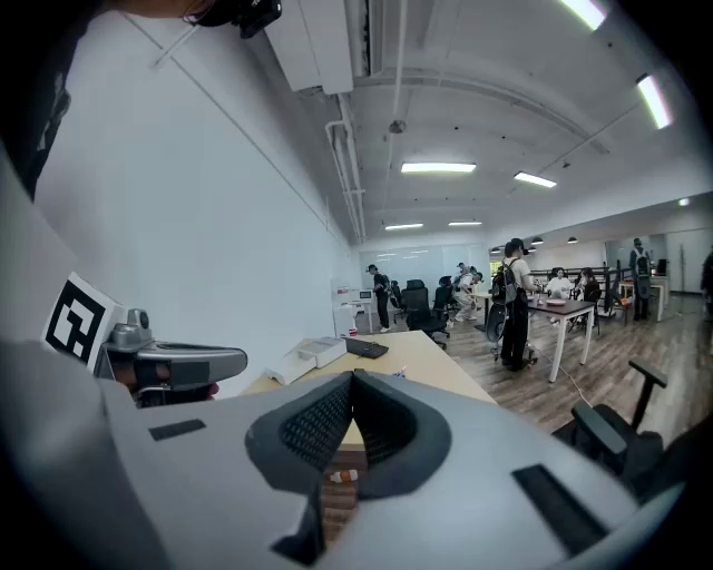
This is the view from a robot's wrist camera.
[request] please estimate depth for the white box at (309, 357)
Measure in m. If something is missing from the image, reply none.
[reply] Approx. 0.86 metres
[request] If I drew a straight line from the surface at (409, 252) to the surface at (457, 244), how long would it be, in m?
[reply] Approx. 1.68 metres
[request] Depth to the surface at (285, 173), please. Measure in m.
[reply] Approx. 1.20 metres
